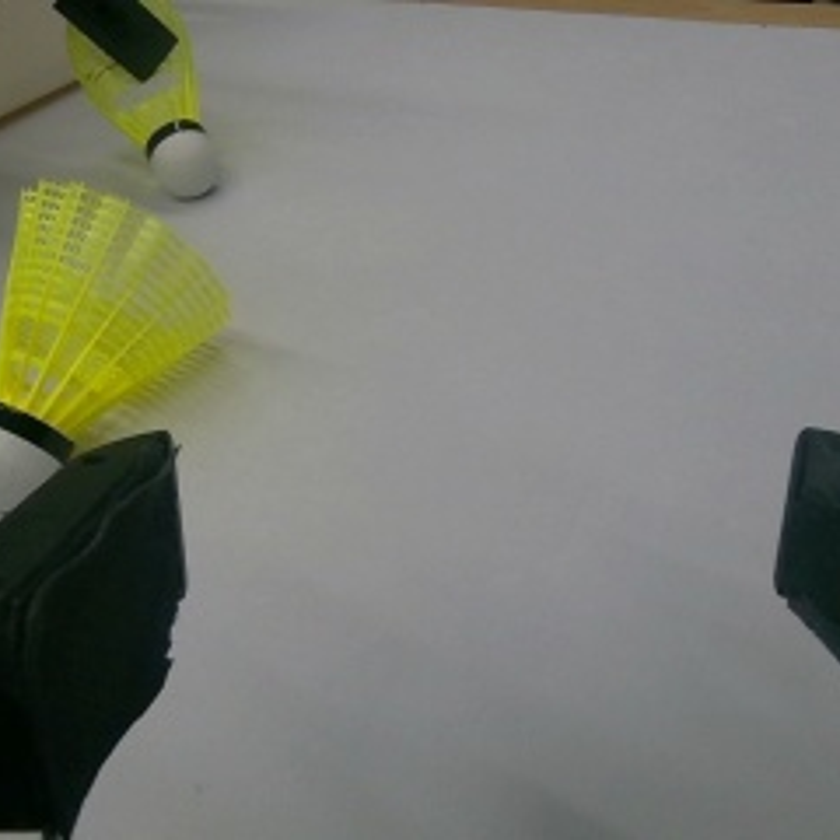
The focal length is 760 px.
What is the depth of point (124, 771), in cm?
14.5
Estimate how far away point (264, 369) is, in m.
0.226
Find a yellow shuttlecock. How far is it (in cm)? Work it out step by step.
Location: (152, 110)
Endpoints: (109, 119), (199, 89)
Span in the image = √((199 - 109)² + (119 - 89)²) = 95 px
Real span ≈ 3.8 cm
Distance from the camera = focal length × real span / span in the image = 760 × 3.8 / 95 = 30.4 cm
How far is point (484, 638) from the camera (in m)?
0.156
